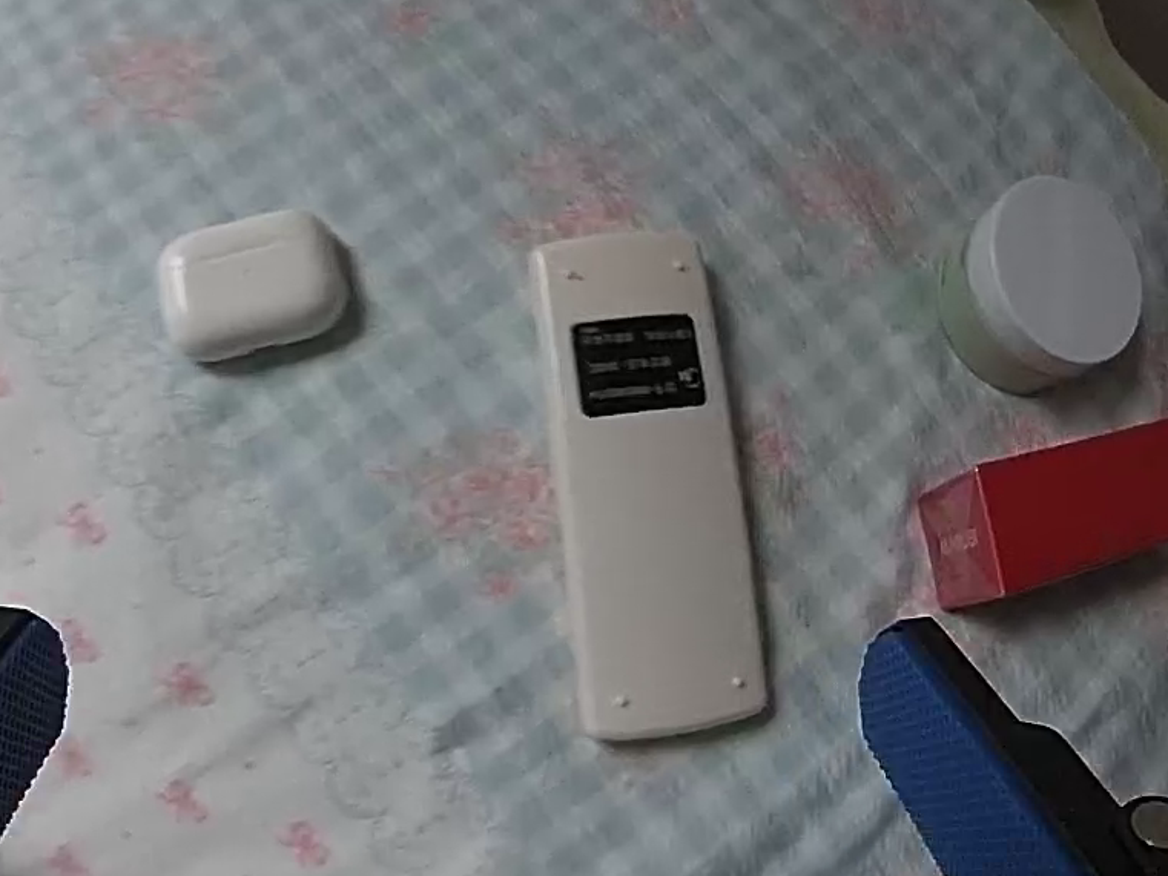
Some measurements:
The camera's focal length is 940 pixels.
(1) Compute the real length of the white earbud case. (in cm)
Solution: 7.0
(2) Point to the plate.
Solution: Not in frame
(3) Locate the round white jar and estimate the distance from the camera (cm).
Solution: (x=1049, y=304), 29.1 cm
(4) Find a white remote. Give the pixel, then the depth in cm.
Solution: (x=653, y=484), 30.4 cm
